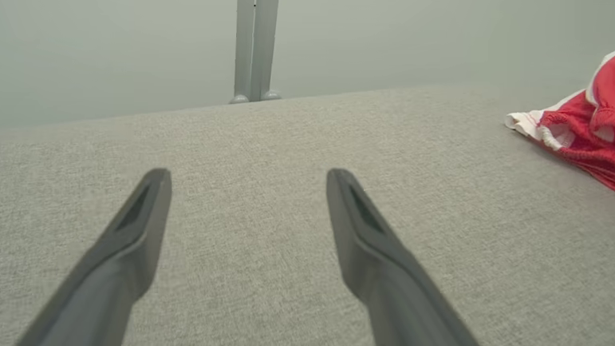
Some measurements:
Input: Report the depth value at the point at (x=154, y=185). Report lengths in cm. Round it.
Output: That's 9 centimeters.
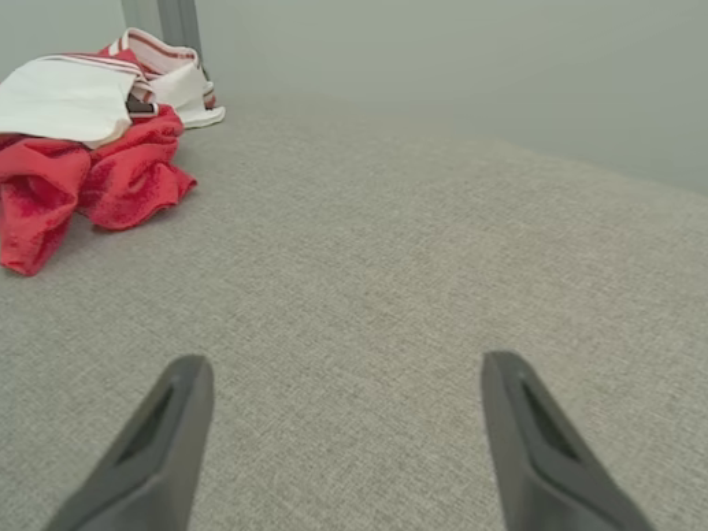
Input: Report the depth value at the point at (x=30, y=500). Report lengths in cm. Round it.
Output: That's 22 centimeters.
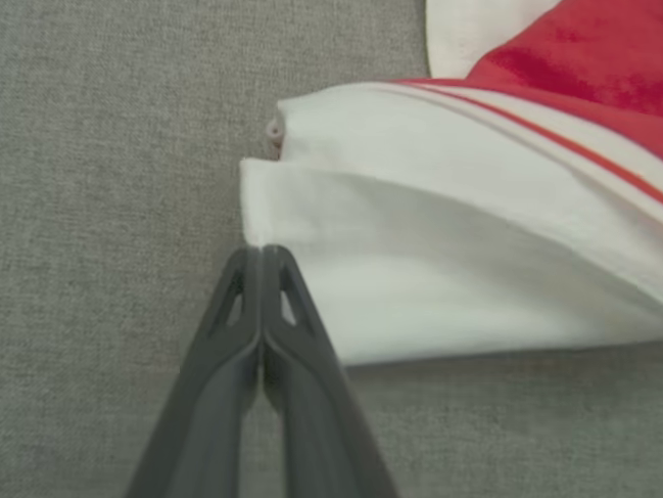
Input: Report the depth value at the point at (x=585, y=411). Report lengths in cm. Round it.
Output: That's 16 centimeters.
